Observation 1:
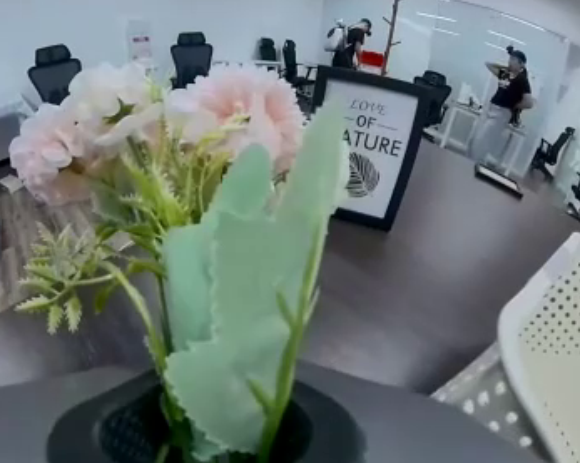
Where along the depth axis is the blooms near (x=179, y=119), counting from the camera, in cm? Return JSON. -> {"value_cm": 9}
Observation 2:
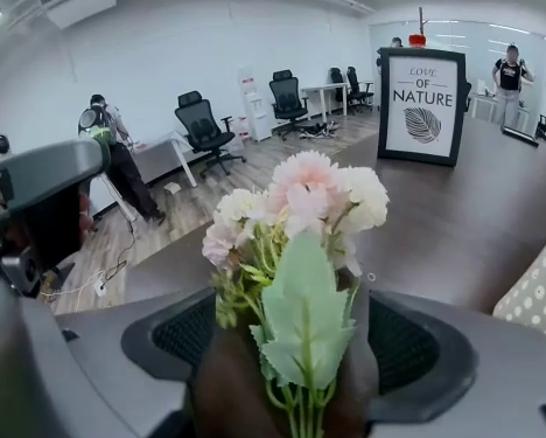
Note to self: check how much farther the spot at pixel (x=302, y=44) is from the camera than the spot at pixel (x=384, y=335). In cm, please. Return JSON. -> {"value_cm": 263}
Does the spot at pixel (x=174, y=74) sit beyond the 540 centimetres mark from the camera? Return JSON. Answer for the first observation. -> {"value": false}
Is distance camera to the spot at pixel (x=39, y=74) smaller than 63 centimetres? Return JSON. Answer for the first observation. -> {"value": false}
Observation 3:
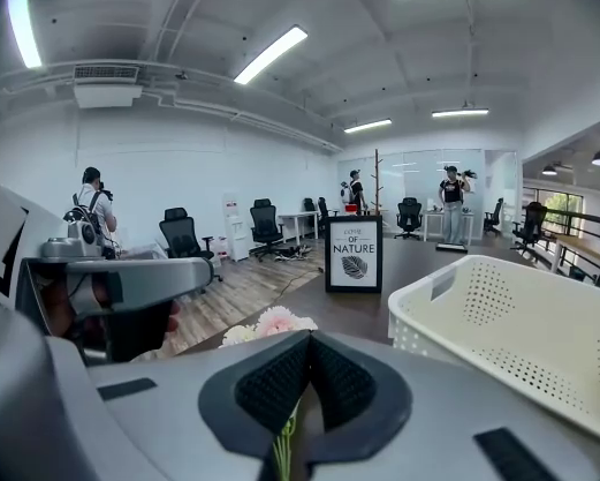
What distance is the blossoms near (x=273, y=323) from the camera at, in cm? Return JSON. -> {"value_cm": 25}
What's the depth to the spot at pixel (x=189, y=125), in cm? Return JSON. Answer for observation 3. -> {"value_cm": 266}
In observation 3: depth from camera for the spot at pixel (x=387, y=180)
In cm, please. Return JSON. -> {"value_cm": 456}
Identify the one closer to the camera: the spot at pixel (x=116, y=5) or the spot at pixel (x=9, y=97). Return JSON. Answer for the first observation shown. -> {"value": "spot at pixel (x=9, y=97)"}
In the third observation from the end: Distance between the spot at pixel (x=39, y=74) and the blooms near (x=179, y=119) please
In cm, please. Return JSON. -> {"value_cm": 276}
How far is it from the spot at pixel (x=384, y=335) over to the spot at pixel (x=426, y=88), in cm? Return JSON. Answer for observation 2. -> {"value_cm": 37}
